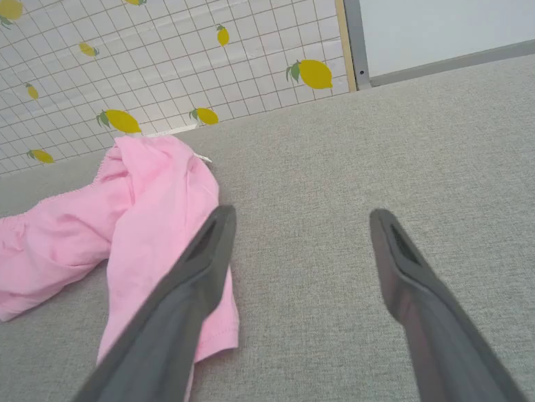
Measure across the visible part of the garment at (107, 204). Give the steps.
True size: about 17.5 cm
Edge pixels: (29, 309), (159, 137)
Size in pixels = sqrt((159 - 29)^2 + (309 - 137)^2) = 216 px
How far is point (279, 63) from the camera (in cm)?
88.1
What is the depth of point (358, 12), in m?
0.949
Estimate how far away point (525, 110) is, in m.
0.296
